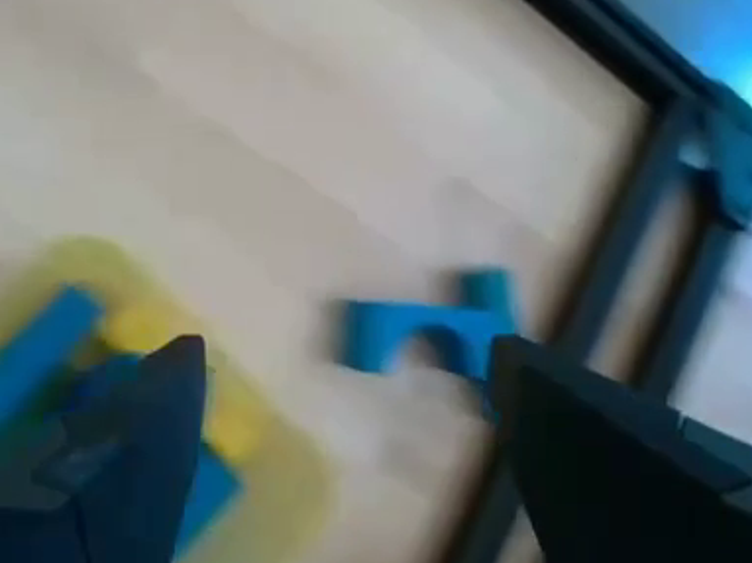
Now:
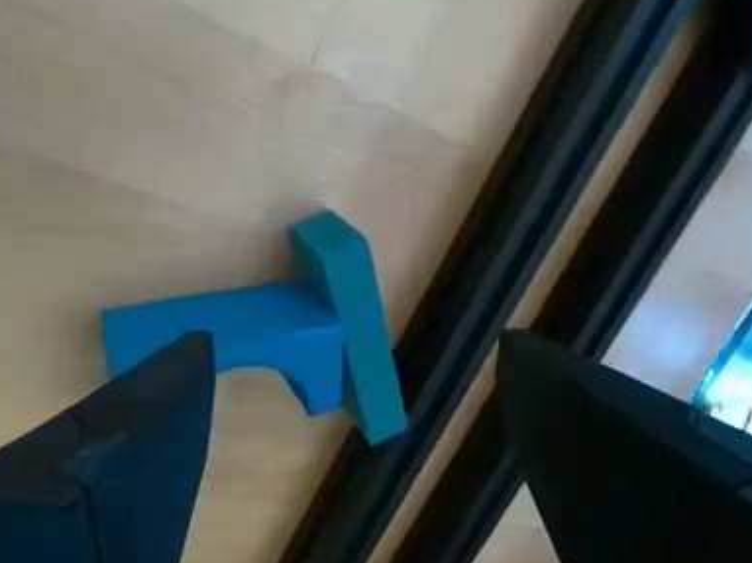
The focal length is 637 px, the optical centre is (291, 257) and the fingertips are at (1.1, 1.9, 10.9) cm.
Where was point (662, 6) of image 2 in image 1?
[662, 174]
